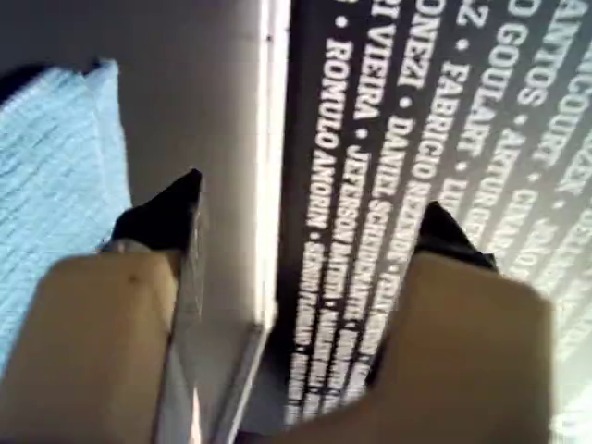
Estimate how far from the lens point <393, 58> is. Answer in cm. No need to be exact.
The camera sees point <393, 58> at a depth of 55 cm.
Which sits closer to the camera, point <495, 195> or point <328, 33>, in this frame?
Between point <495, 195> and point <328, 33>, the one that comes first in depth is point <328, 33>.
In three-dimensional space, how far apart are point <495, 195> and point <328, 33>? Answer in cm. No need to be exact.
The direct distance between point <495, 195> and point <328, 33> works out to 30 cm.
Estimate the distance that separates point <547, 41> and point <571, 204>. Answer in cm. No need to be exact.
The real-world distance between point <547, 41> and point <571, 204> is approximately 23 cm.
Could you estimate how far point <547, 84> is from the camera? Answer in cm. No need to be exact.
In this image, the depth of point <547, 84> is roughly 52 cm.
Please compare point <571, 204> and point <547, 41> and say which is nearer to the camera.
Between point <571, 204> and point <547, 41>, the one more in the foreground is point <547, 41>.
